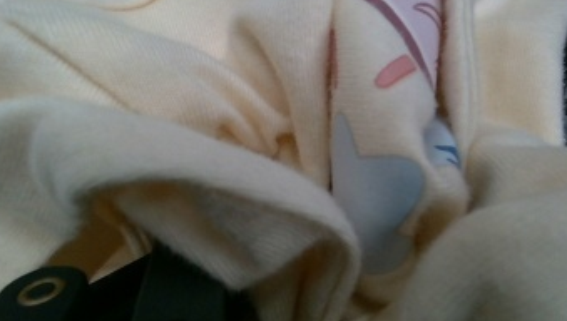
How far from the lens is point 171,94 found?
0.084 meters

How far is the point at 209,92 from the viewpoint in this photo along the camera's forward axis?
85 millimetres

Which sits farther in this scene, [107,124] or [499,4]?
[499,4]

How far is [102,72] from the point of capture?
0.278ft

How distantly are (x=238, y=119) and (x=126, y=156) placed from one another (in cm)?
2.6

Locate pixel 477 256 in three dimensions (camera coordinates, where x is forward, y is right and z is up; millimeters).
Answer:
(57, 31, -15)

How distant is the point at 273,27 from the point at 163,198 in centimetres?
4.3

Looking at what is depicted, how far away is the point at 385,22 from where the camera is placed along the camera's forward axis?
0.252 ft

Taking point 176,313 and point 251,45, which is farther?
point 251,45

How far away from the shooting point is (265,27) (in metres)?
0.080

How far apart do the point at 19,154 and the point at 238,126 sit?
0.047 meters

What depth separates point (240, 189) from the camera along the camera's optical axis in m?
0.067

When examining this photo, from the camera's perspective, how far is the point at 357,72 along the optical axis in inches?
2.92

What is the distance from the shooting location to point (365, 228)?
0.244 feet

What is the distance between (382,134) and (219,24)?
1.97 inches

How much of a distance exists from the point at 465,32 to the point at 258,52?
0.050 meters

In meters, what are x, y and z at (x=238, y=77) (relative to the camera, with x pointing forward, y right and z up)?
(0.086, -0.011, 0.020)

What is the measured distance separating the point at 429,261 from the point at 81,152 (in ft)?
0.221

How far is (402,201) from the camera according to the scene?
0.072 meters

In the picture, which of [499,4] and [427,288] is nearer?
[427,288]

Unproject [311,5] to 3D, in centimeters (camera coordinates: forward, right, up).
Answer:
(7.8, 0.6, 3.4)
